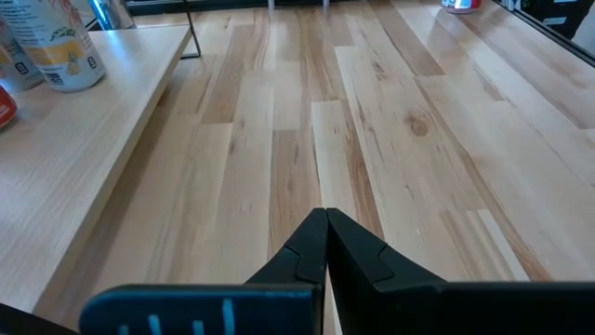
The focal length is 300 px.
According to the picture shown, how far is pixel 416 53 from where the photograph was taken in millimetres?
429

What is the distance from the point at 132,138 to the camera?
0.854ft

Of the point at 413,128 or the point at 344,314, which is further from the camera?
the point at 413,128

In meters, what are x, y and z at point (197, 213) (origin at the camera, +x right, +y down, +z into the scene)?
(-0.085, 0.036, 0.250)

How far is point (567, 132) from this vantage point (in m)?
0.297

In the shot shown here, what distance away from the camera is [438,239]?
222mm

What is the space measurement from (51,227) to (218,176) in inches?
4.92

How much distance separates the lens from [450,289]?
35mm

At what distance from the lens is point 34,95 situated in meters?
0.308

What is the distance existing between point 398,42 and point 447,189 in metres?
0.296

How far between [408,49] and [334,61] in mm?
115

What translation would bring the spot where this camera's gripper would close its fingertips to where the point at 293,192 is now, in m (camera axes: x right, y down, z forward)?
(-0.015, 0.000, 0.152)

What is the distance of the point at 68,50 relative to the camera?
0.931 ft

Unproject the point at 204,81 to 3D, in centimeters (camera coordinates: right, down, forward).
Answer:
(-12.7, -11.9, 40.3)

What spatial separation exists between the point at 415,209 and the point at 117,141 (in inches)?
9.90

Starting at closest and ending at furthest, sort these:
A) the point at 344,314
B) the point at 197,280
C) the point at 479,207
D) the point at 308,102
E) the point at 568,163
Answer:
the point at 344,314, the point at 197,280, the point at 479,207, the point at 568,163, the point at 308,102

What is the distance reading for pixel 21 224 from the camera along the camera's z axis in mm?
194

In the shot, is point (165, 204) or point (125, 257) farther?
point (165, 204)

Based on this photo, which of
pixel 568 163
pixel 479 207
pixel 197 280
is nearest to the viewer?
pixel 197 280

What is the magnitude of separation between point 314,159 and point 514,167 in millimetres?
180

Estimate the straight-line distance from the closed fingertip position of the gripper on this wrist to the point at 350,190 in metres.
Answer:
0.153

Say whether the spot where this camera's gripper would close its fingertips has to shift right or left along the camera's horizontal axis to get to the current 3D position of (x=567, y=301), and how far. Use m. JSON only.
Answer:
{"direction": "right", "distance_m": 0.022}

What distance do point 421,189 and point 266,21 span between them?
0.439 meters

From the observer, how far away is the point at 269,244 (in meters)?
0.226

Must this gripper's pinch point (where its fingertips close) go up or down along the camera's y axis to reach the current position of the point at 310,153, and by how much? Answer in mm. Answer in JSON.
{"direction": "up", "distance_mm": 36}

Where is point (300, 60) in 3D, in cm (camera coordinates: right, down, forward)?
(0.2, -15.9, 43.3)

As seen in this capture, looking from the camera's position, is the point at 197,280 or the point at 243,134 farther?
the point at 243,134
